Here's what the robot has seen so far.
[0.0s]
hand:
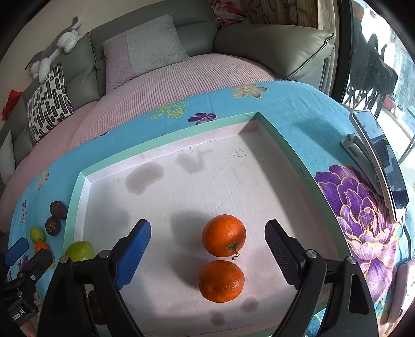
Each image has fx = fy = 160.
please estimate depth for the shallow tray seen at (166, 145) 0.208m
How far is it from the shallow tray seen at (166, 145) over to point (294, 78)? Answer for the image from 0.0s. 0.431m
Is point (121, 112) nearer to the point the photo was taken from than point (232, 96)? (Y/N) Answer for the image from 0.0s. N
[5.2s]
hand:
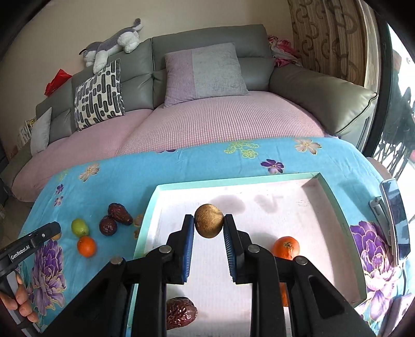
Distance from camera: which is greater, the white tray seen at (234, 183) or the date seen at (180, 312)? the white tray
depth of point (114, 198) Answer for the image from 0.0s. 0.191m
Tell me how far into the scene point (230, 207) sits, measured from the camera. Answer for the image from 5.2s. 0.246m
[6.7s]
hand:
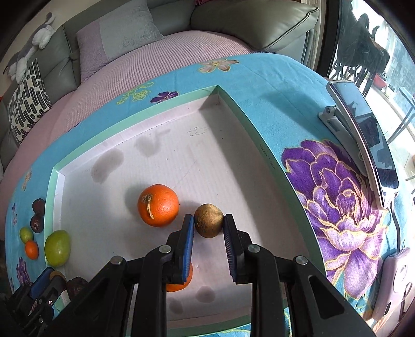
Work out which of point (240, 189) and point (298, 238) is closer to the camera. point (298, 238)
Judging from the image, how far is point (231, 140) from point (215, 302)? 0.160m
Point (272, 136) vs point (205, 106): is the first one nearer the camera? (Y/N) Y
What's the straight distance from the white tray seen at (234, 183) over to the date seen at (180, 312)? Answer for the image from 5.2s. 0.201m
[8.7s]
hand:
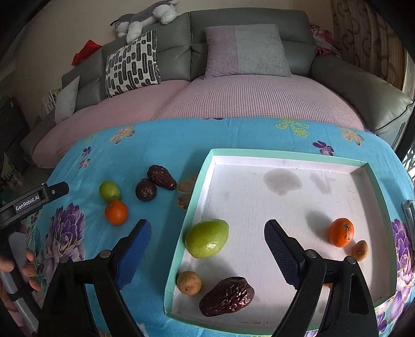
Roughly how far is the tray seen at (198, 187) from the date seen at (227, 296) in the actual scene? 0.136m
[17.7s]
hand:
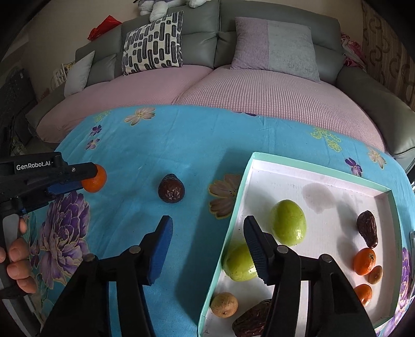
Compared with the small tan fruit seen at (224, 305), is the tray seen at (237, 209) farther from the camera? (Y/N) Y
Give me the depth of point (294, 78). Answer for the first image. 0.352m
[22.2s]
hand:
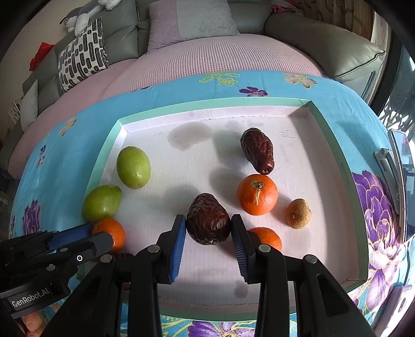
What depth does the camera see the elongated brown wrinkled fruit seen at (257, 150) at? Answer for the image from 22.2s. 0.137m
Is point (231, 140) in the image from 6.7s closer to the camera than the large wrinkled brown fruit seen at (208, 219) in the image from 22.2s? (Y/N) N
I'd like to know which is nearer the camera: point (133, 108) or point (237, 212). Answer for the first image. point (237, 212)
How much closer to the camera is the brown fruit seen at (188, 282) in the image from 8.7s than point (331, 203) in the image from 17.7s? 0.044m
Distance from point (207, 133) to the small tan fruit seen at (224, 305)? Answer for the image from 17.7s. 0.260m
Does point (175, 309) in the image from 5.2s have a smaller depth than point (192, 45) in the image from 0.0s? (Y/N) Y
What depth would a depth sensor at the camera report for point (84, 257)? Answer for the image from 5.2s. 0.196m
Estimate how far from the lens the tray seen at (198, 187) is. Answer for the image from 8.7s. 0.207m
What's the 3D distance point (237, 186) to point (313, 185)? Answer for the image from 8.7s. 0.120m
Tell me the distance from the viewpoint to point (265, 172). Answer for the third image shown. 0.141m
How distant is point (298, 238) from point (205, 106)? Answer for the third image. 0.185m
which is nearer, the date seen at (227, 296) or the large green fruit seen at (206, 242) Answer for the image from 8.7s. the date
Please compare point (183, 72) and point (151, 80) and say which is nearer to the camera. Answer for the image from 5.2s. point (183, 72)
